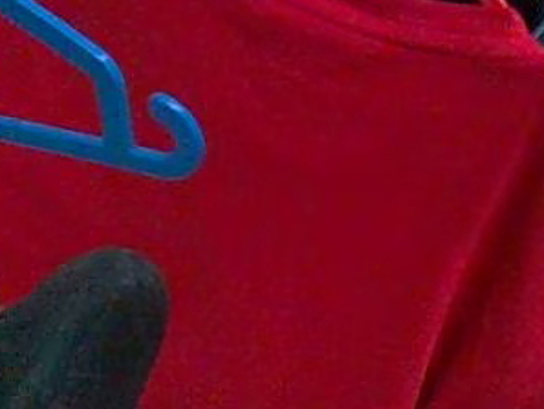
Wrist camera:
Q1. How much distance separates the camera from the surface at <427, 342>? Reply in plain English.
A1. The camera is 328 mm from the surface at <427, 342>.

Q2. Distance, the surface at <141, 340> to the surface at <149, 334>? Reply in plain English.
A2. It's about 3 mm.

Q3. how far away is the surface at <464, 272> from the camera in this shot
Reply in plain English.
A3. I'd say 304 mm.

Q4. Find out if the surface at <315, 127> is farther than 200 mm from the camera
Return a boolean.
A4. true

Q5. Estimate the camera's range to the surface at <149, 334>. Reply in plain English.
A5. 95 mm.

